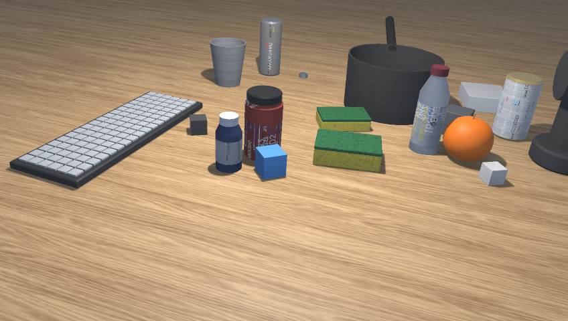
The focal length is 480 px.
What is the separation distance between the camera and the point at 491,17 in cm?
207.2

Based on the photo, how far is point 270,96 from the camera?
76.0 cm

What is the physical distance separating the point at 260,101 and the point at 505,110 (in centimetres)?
49.6

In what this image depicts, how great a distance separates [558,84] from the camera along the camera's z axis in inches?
32.55

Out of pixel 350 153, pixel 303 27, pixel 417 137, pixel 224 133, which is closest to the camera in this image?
pixel 224 133

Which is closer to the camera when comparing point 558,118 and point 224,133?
point 224,133

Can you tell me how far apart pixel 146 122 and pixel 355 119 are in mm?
393

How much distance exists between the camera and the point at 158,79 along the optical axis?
44.92 inches

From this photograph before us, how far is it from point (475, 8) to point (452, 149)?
5.468 feet

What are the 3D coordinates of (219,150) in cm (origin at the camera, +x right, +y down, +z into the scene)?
(-10.2, -1.5, 76.2)

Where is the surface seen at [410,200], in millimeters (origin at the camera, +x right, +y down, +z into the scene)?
(192, 61, 737)

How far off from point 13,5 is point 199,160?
4.507ft

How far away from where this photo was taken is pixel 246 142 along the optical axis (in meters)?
0.804

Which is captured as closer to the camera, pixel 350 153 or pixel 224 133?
pixel 224 133

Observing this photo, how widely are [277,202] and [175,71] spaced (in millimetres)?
626

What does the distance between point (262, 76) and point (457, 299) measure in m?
0.791

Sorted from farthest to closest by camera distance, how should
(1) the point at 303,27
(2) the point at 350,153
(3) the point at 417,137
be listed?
1. (1) the point at 303,27
2. (3) the point at 417,137
3. (2) the point at 350,153

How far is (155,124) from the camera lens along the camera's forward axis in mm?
887

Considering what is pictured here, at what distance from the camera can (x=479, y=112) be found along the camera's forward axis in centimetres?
107.8

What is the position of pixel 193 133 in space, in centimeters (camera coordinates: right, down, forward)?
(-16.5, -5.0, 88.8)

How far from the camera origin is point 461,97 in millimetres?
1133

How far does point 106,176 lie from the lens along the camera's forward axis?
745 millimetres
